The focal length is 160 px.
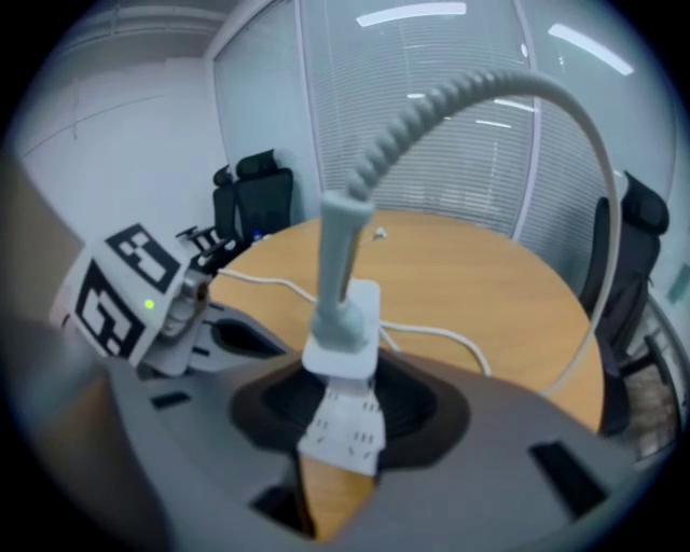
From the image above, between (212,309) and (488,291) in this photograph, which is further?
(488,291)

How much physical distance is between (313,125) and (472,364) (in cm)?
114.8

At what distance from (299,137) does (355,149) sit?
391 mm

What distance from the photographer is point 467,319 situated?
0.729 ft

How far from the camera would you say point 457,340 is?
0.637ft

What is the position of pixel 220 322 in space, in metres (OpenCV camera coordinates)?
(-0.125, 0.050, 0.131)

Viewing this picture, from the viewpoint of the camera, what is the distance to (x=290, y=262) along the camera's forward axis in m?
0.408

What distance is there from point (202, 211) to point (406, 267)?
6.305ft

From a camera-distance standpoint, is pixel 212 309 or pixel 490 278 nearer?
pixel 212 309

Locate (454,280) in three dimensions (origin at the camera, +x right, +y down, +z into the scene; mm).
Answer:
(219, 18, 301)

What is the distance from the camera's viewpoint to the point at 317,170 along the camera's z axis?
86.4 cm

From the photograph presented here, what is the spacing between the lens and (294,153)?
2.874ft

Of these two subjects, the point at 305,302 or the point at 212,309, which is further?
the point at 305,302

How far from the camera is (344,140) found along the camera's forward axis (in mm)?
706

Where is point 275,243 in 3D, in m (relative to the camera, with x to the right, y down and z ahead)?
(-0.252, -0.101, 0.530)

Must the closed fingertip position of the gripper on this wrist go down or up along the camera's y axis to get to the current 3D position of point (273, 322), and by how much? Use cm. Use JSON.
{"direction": "down", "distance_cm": 3.2}

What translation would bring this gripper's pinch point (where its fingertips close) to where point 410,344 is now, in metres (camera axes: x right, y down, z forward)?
(0.091, 0.045, 0.096)

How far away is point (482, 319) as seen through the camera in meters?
0.217

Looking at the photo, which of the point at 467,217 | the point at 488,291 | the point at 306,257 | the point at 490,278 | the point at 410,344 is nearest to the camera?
the point at 410,344

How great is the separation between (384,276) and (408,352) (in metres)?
0.168

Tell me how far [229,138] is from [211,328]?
1.791 metres

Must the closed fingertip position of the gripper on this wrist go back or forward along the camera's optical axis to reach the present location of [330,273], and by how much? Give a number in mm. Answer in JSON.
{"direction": "back", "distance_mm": 47}

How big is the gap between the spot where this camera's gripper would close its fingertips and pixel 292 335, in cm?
15.0

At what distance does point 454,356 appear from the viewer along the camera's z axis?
0.586 feet

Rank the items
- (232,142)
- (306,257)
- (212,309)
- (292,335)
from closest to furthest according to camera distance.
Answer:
(212,309) → (292,335) → (306,257) → (232,142)

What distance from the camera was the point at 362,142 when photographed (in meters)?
0.678

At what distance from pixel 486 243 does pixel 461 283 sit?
283 millimetres
